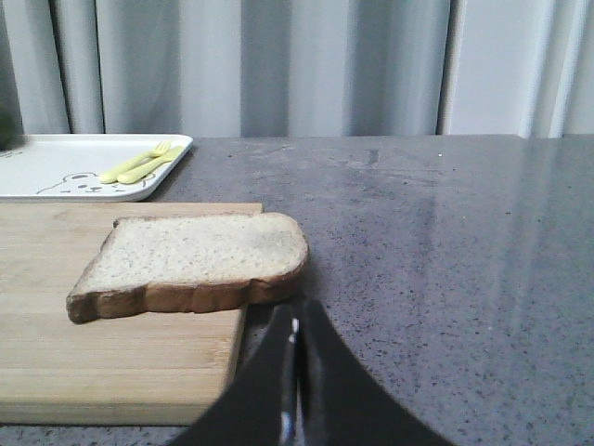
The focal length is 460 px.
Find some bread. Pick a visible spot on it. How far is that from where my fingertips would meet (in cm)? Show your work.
Where the fingertips would meet: at (305, 338), depth ≈ 11.7 cm
Bread: at (205, 264), depth ≈ 28.2 cm
Forward = object depth - fingertip depth = 28.2 - 11.7 = 16.5 cm
Right of the fingertips ≈ -5.8 cm
Down from the fingertips ≈ 0.0 cm
Distance = √(forward² + right² + down²) = √(16.5² + (-5.8)² + 0.0²) = 17.5 cm
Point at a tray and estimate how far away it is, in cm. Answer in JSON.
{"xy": [57, 167], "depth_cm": 57.6}
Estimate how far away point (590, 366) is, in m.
0.24
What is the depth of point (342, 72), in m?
0.73
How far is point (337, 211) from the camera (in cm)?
45.0
